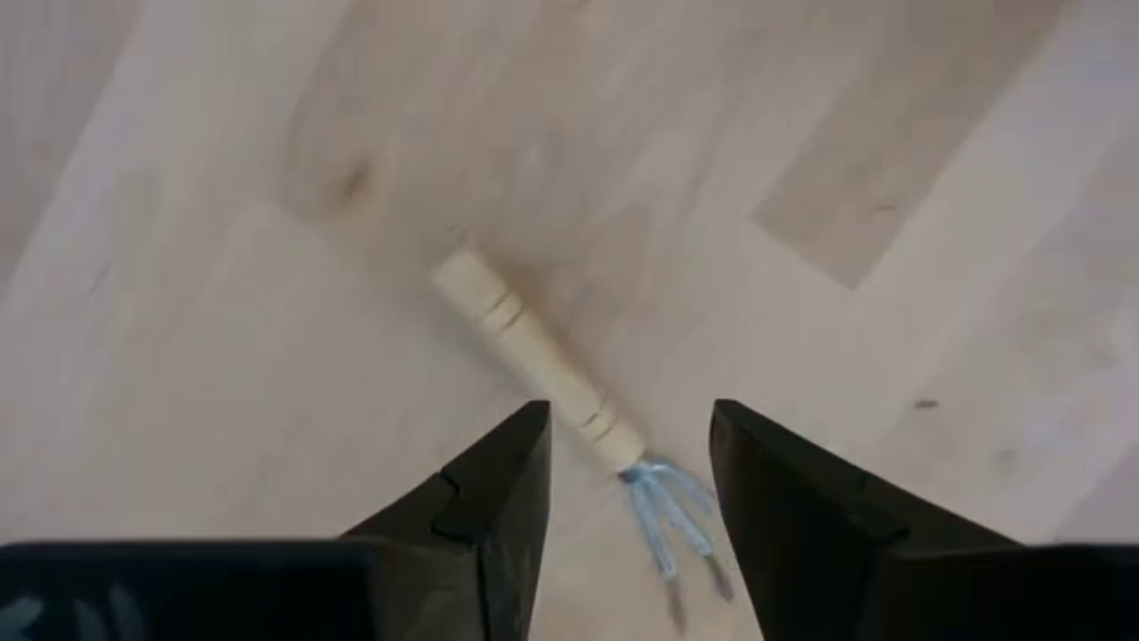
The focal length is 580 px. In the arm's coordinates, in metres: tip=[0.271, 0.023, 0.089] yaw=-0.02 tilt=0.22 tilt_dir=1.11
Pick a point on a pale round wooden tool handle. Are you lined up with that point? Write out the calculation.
Pale round wooden tool handle: at (476, 291)
Going straight down, the gripper lands at: (577, 333)
Error right in the picture ~ -0.034 m
Error up in the picture ~ 0.016 m
Picture right, in the arm's axes = (cos(yaw), sin(yaw)) = (cos(-0.02), sin(-0.02)) = (1.000, -0.020)
Picture up, in the arm's axes = (-sin(yaw), cos(yaw)) = (0.020, 1.000)
Move = error right * picture right + error up * picture up = -0.034 * (1.000, -0.020) + 0.016 * (0.020, 1.000) = (-0.034, 0.017) m
New position = tip + move = (0.271, 0.023) + (-0.034, 0.017) = (0.237, 0.040) m
Distance to move = sqrt((-0.034)**2 + 0.017**2) = 0.038 m
Lined up (within 0.02 m)? 0.038 >= 0.02, so no
